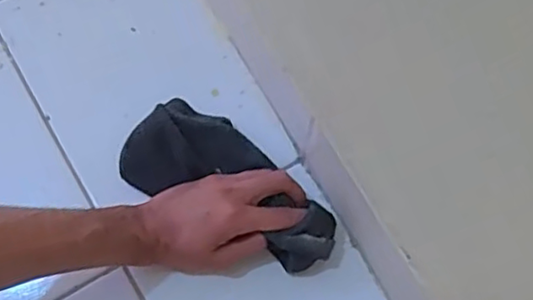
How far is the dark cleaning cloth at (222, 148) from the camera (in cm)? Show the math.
Edges: (131, 130), (335, 243)
Actual size ≈ 21.0 cm
Size in pixels = √((335 - 131)² + (243 - 130)²) = 233 px
Focal length ≈ 640 px
Depth = focal length × actual size / size in pixels = 640 × 21.0 / 233 = 57.7 cm
